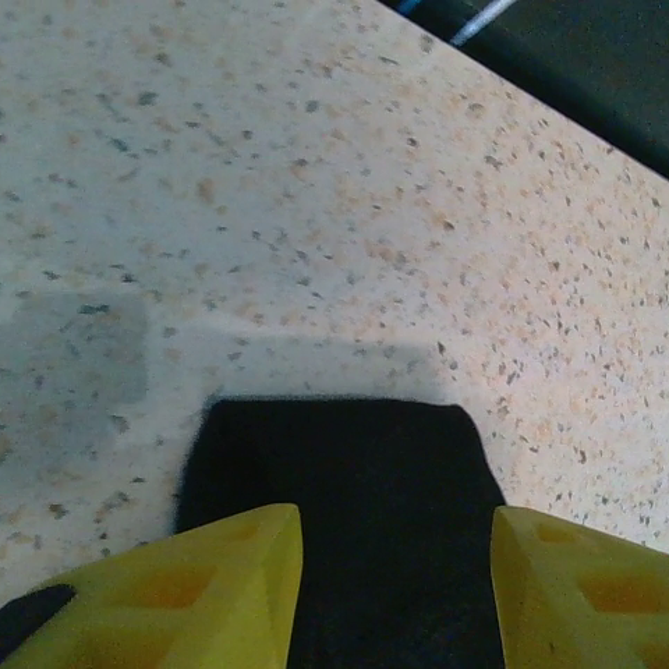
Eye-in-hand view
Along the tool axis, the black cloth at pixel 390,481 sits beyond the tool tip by 1 in.
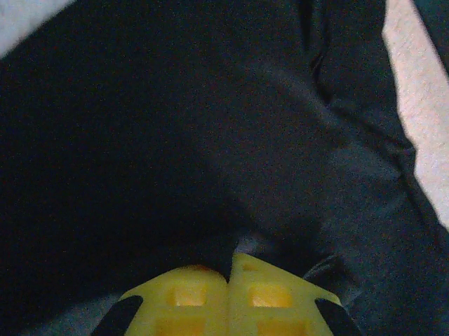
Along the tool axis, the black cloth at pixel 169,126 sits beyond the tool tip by 2 in.
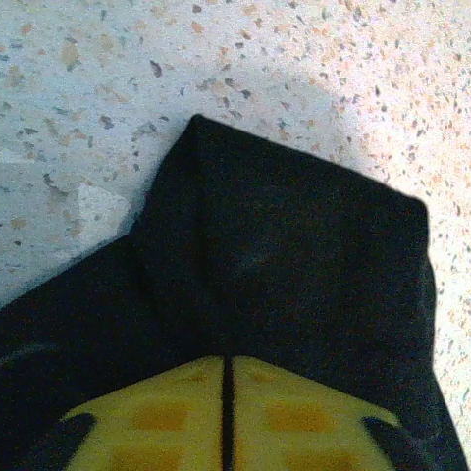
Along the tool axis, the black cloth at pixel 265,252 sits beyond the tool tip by 1 in.
